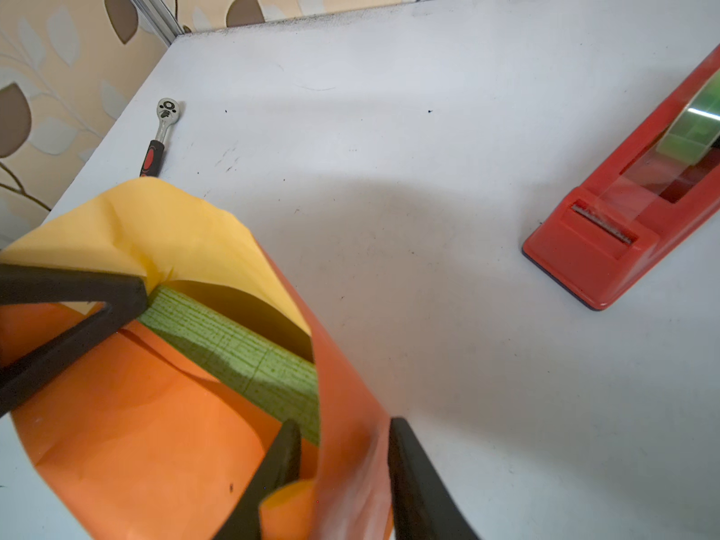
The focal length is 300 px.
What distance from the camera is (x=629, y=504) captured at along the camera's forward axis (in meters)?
0.171

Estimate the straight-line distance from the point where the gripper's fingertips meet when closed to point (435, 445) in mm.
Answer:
134

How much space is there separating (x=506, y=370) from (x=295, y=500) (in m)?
0.182

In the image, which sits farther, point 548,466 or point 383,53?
point 383,53

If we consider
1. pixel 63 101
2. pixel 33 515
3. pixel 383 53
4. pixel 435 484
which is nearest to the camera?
pixel 435 484

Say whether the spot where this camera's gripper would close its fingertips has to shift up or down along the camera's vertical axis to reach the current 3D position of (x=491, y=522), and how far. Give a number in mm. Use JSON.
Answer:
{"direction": "down", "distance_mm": 88}

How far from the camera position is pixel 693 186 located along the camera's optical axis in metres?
0.167

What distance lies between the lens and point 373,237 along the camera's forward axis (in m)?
0.274

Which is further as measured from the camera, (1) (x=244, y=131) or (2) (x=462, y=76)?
(1) (x=244, y=131)

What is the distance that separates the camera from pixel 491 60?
1.045 ft

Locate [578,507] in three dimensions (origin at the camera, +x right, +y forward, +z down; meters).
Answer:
(0.119, 0.175, 0.122)

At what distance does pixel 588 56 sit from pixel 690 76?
0.133m

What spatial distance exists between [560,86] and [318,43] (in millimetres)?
315

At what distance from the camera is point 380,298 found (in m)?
0.251

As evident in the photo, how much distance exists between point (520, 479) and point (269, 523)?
18.1cm

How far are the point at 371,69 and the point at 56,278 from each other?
37.0cm

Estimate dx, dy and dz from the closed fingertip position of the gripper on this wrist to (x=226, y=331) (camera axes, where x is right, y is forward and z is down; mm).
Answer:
(-51, 31, -24)

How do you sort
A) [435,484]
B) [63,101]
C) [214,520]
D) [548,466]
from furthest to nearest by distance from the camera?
[63,101], [548,466], [214,520], [435,484]

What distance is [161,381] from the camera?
12.0cm

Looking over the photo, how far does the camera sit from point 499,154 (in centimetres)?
27.2

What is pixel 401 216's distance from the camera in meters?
0.275

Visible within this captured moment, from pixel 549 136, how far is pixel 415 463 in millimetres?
287

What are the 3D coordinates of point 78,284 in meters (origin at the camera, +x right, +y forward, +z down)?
(-0.113, 0.115, 0.005)

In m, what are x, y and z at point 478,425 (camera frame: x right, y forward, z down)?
(0.075, 0.201, 0.093)

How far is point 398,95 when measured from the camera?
1.098ft

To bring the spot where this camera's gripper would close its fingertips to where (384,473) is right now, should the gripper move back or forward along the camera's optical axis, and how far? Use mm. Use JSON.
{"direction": "back", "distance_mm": 23}
